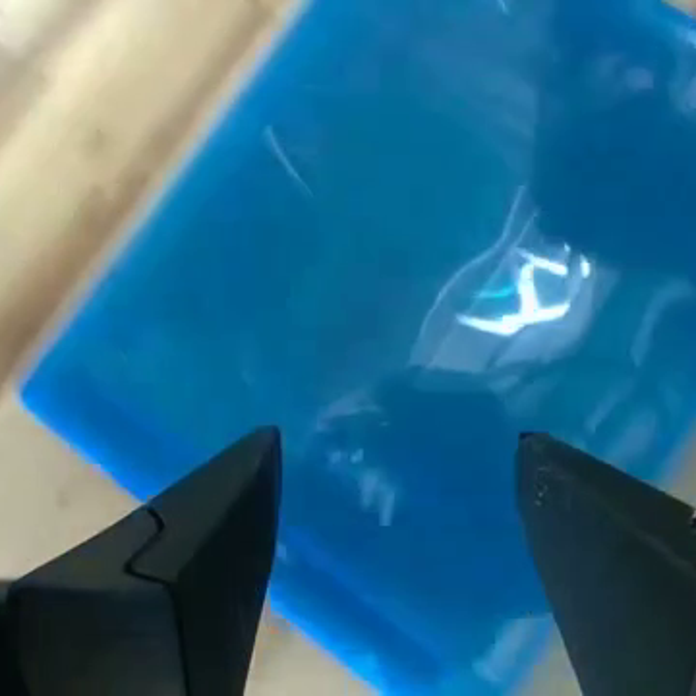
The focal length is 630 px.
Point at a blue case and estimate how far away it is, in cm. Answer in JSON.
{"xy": [478, 238], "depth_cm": 16.0}
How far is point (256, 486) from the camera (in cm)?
8.4
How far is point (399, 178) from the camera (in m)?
0.164
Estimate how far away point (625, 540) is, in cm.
7.3
